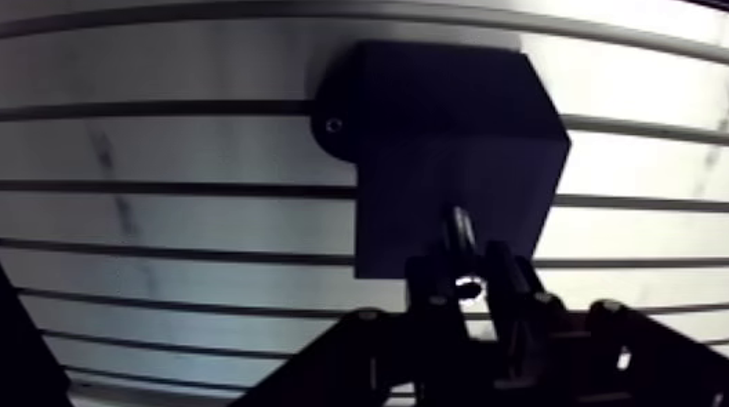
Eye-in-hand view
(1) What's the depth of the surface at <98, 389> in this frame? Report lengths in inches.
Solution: Maybe 16.3 inches.
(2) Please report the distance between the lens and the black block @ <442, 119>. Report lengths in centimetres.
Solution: I'd say 18.1 centimetres.
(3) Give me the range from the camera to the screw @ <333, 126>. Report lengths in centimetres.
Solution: The depth is 24.2 centimetres.
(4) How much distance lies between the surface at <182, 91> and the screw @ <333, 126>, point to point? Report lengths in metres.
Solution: It's about 0.076 metres.
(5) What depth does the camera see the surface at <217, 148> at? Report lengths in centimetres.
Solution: That's 26.4 centimetres.
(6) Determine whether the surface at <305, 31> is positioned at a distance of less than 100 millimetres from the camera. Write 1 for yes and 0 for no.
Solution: 0
